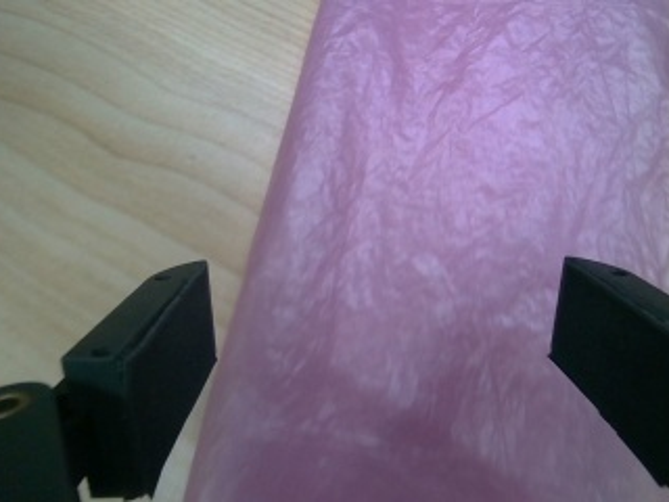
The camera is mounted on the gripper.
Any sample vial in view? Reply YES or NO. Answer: NO.
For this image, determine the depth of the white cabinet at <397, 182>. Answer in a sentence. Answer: This photo doesn't show any white cabinet.
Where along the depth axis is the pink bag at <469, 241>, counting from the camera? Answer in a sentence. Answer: It's about 4.7 inches away.
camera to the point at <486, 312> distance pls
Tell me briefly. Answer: Roughly 4.4 inches from the viewpoint.
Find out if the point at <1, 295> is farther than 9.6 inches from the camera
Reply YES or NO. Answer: NO.
